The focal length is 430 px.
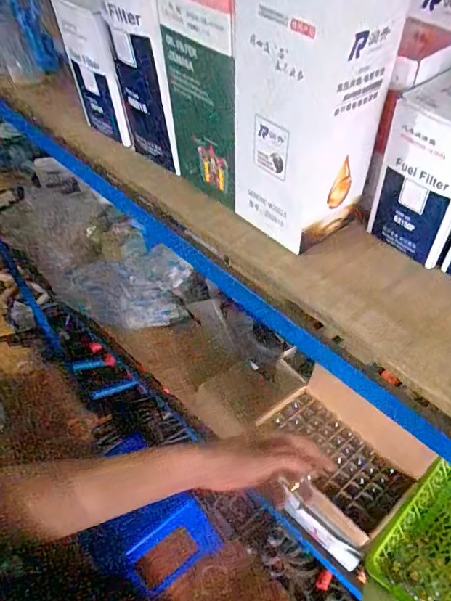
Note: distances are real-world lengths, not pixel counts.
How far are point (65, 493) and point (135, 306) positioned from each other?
67.4 cm

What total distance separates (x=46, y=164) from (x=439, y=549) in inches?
48.80

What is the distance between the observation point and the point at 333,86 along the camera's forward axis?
35.8cm

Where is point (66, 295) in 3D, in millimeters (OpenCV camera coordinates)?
(-367, 8, 1084)

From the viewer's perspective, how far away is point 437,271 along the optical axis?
43.0 cm

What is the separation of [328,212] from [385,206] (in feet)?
0.187

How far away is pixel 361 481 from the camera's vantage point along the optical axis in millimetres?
643

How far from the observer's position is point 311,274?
42.9 cm

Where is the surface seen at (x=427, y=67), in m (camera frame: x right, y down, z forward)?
(0.176, -0.193, 0.394)

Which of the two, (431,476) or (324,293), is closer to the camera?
(324,293)

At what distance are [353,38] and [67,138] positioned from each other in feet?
1.412

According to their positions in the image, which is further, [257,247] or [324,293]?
[257,247]

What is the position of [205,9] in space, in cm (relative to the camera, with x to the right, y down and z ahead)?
(-1.0, -22.2, 39.8)

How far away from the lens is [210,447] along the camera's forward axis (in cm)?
48.0

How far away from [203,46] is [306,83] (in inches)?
4.58

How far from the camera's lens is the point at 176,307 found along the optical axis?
106.5 cm

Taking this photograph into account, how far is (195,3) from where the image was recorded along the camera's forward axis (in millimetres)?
404

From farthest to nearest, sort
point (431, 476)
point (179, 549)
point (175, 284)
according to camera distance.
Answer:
point (179, 549)
point (175, 284)
point (431, 476)

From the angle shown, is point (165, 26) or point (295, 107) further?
point (165, 26)

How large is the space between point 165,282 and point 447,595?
33.19 inches

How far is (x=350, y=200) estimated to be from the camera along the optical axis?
461 mm

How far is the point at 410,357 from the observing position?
1.167ft

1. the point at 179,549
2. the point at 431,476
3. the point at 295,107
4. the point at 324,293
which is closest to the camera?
the point at 295,107
